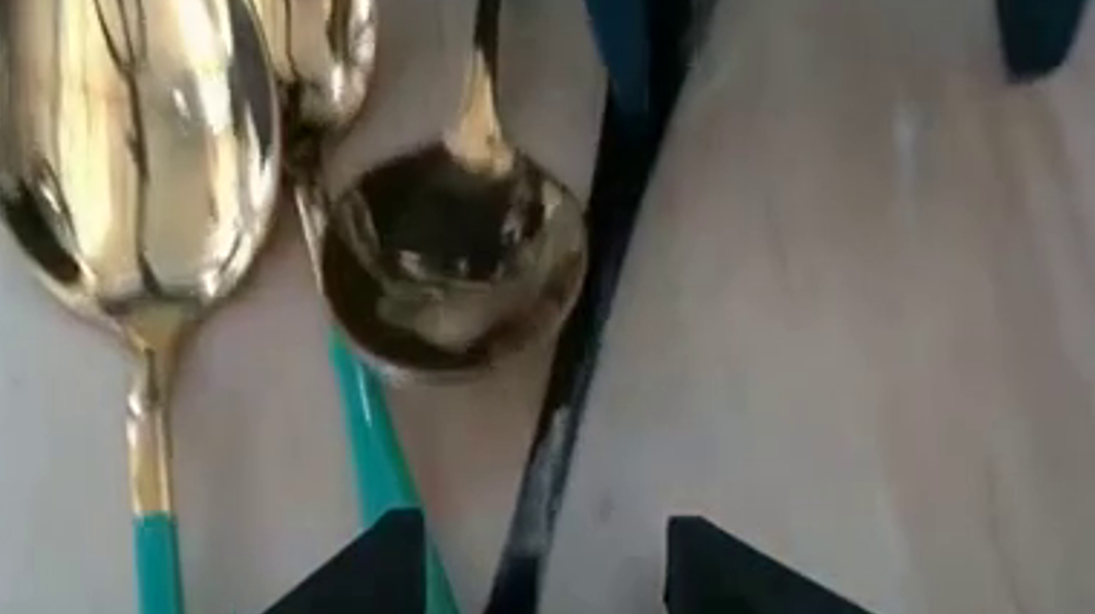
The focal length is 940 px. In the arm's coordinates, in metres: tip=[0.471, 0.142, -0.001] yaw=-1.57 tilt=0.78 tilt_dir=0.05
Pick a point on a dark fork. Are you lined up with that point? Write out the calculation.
Dark fork: at (551, 459)
Spot straight below the gripper: (548, 575)
Error right in the image ≈ 0.001 m
Error up in the image ≈ 0.016 m
Image right, in the arm's axes = (cos(yaw), sin(yaw)) = (cos(-1.57), sin(-1.57)) = (0.001, -1.000)
Image up, in the arm's axes = (-sin(yaw), cos(yaw)) = (1.000, 0.001)
Move = error right × image right + error up × image up = 0.001 × (0.001, -1.000) + 0.016 × (1.000, 0.001) = (0.016, -0.001) m
New position = tip + move = (0.471, 0.142) + (0.016, -0.001) = (0.487, 0.141) m
Length of the move = √(0.016² + (-0.001)²) = 0.016 m
Lined up (within 0.02 m)? 0.016 < 0.02, so yes
